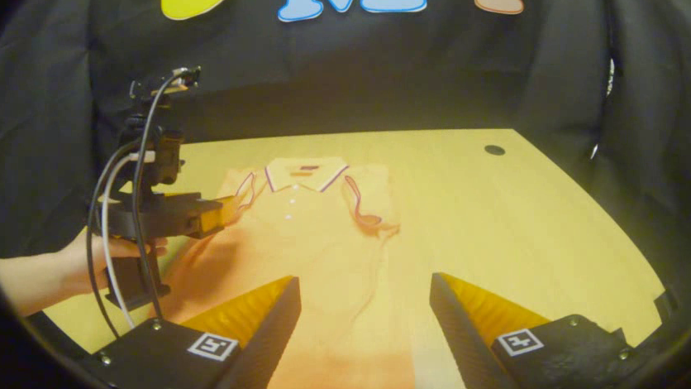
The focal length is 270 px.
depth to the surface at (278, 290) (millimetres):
135
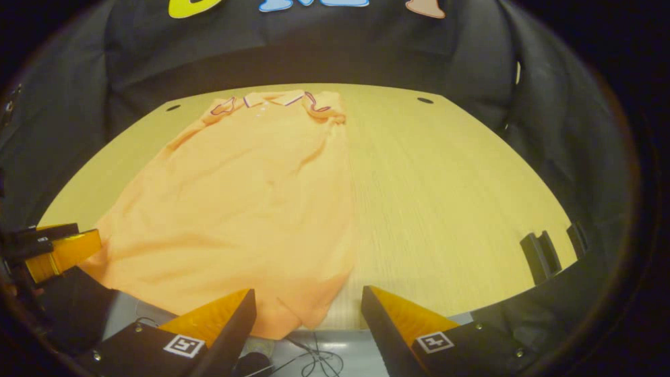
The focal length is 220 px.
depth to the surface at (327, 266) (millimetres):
176
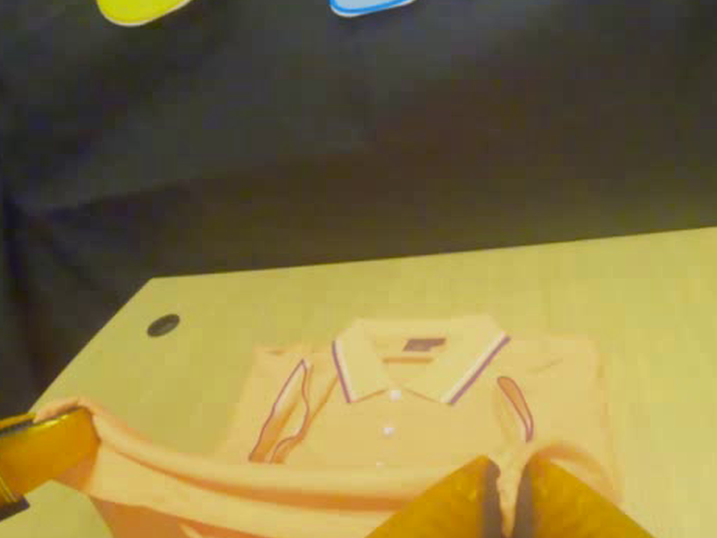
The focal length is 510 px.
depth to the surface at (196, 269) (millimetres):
761
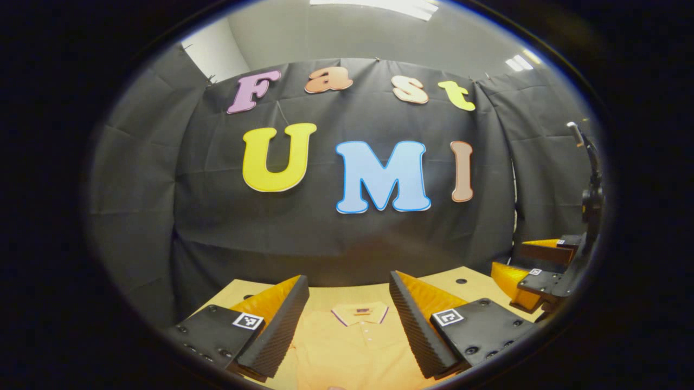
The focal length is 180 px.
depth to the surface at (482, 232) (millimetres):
694
